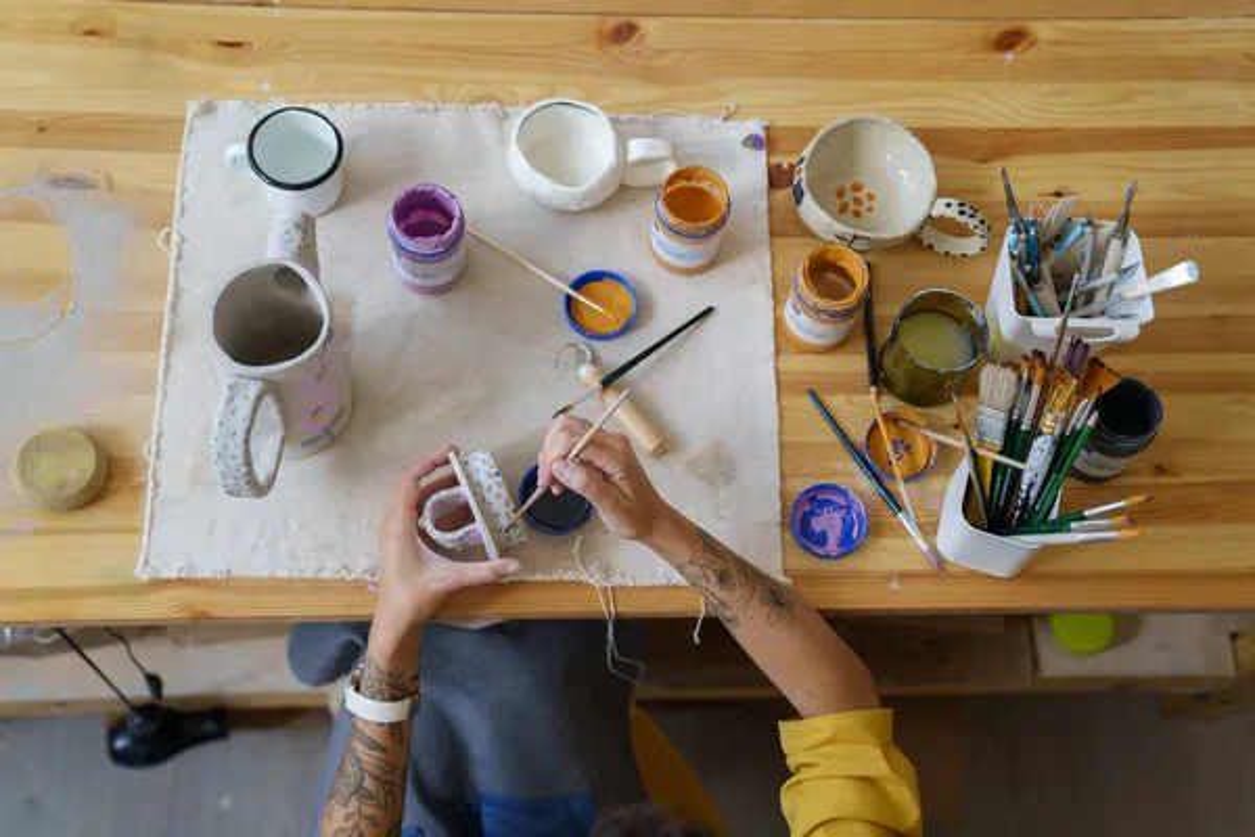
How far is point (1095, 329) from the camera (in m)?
0.957
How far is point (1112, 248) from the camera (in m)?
0.969
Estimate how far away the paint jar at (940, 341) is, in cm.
100.5
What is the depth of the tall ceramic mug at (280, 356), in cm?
86.3
